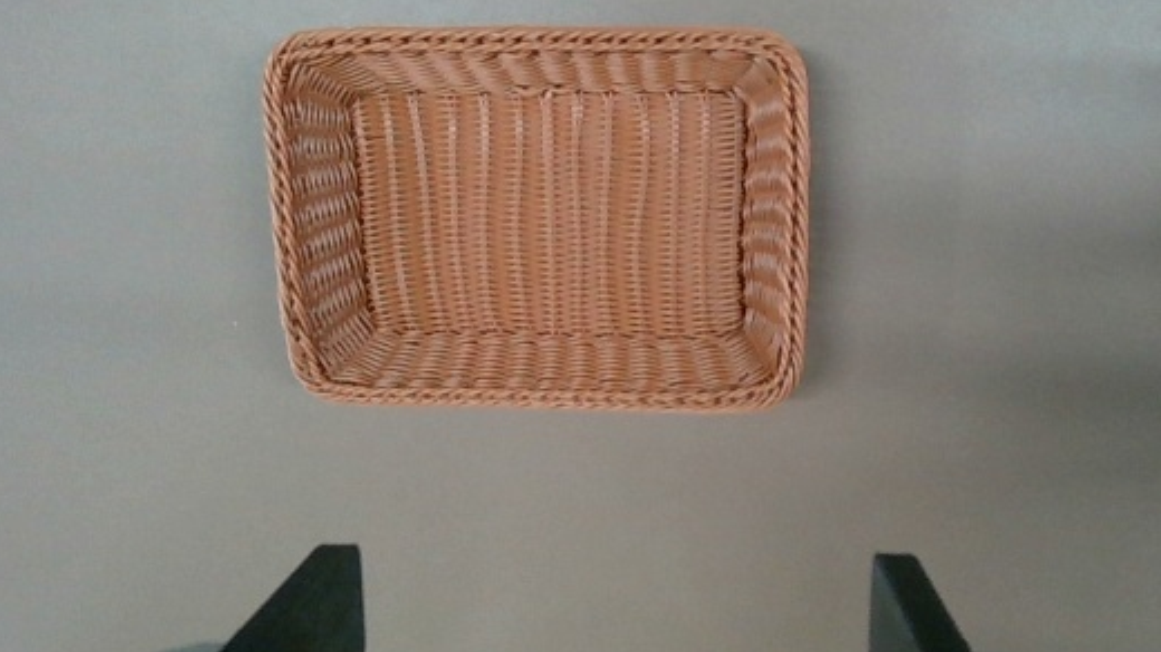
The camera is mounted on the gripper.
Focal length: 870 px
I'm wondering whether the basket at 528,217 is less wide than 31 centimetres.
Yep.

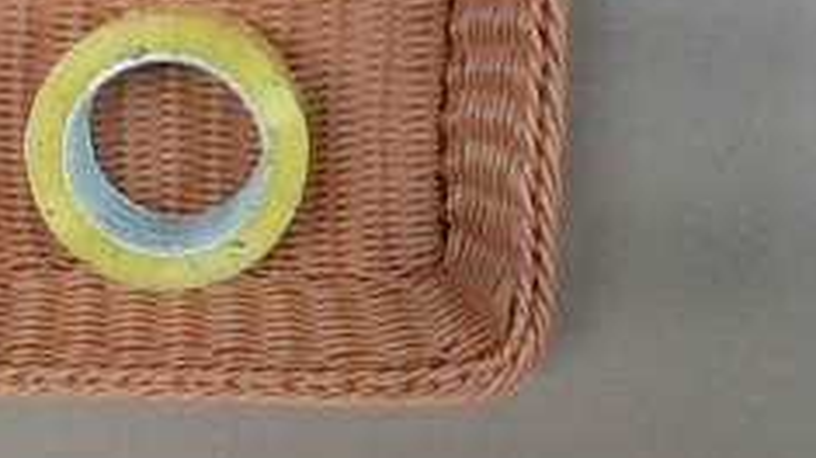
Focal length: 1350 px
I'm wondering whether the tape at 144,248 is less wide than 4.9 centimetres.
Nope.

